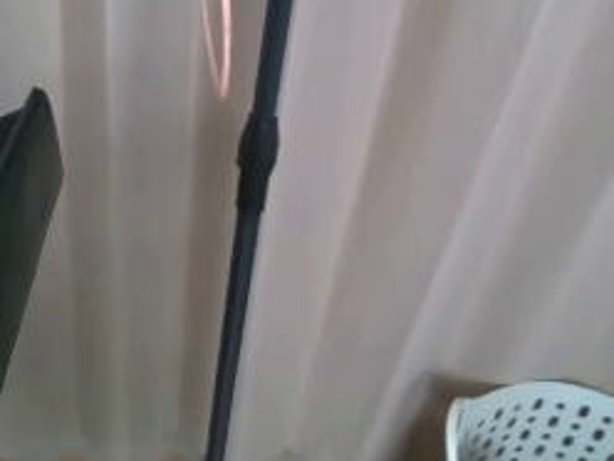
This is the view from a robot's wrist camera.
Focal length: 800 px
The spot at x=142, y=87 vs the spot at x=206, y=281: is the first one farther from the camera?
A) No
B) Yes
A
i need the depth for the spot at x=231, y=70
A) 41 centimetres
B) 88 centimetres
B
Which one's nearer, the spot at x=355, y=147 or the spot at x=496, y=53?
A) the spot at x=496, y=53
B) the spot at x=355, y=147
A
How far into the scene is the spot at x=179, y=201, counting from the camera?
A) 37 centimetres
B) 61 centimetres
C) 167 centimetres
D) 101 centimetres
D
